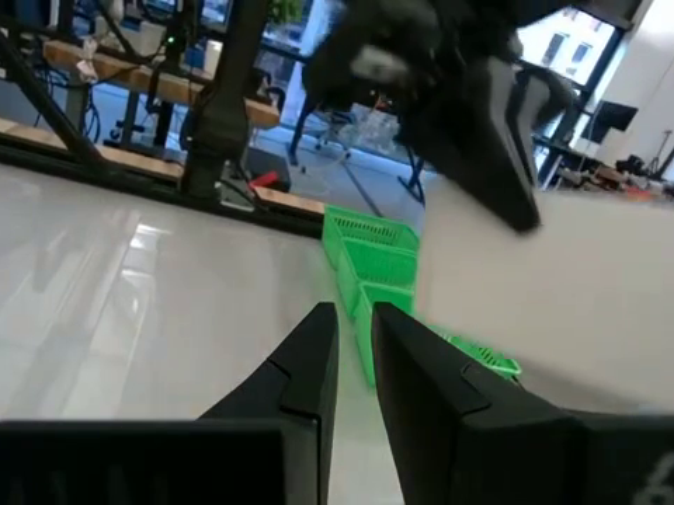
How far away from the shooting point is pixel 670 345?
0.19 metres

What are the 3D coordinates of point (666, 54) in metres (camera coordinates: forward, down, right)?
(3.876, -1.670, 2.764)

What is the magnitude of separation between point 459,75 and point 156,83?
173.0 centimetres

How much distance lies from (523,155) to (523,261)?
5.3 cm

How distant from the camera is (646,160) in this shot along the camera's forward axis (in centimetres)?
380.6

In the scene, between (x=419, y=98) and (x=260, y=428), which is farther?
(x=419, y=98)

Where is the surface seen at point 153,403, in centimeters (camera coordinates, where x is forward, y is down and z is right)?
(33.6, 11.3, -13.7)

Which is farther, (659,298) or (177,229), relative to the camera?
(177,229)

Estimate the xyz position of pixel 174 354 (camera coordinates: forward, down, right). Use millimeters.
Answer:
(391, 88, -141)

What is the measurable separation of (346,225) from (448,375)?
2.181 feet

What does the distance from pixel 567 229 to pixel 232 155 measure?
536 millimetres

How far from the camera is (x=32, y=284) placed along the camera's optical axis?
40.7 cm

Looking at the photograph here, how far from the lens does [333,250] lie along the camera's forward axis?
0.65 meters

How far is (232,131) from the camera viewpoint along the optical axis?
0.62 meters

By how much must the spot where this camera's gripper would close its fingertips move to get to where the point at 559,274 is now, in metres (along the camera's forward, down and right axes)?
(0.106, -0.008, 0.097)

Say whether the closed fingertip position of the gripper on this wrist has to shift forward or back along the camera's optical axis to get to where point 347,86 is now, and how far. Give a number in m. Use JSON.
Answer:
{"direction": "forward", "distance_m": 0.092}

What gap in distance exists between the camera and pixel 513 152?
8.68 inches

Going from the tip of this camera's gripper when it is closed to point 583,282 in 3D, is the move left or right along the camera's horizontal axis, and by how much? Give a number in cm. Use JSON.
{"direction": "right", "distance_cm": 10.5}

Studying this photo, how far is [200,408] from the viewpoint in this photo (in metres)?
0.35

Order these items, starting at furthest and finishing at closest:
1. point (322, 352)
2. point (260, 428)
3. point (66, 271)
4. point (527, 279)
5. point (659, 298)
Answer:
point (66, 271)
point (527, 279)
point (659, 298)
point (322, 352)
point (260, 428)

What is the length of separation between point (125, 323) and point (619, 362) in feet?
1.23

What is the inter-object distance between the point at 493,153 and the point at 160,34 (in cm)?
199.5

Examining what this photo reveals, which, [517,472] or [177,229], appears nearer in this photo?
[517,472]

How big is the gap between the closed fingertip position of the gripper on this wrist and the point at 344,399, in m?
0.33

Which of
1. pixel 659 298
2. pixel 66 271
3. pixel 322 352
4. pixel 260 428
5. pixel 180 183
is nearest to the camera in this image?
pixel 260 428

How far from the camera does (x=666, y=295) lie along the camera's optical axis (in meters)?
0.19

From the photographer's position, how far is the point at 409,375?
78 millimetres
